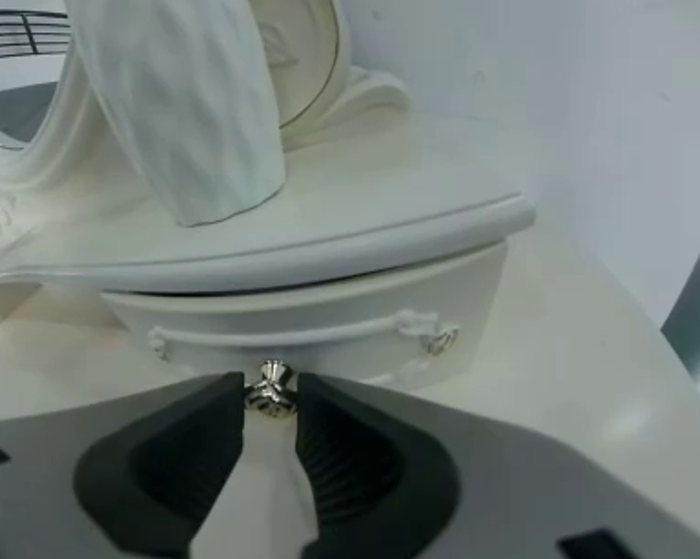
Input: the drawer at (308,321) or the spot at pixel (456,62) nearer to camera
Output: drawer at (308,321)
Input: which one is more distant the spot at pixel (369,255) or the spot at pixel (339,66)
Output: spot at pixel (339,66)
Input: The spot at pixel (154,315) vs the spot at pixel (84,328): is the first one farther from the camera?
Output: No
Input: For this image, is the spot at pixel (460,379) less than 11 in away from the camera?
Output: Yes
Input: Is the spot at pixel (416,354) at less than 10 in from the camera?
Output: Yes
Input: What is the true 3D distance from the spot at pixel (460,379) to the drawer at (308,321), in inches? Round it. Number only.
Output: 4
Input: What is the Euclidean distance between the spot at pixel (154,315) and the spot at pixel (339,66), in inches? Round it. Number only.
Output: 7
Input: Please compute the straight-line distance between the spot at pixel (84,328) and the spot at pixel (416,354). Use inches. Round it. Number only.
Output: 11
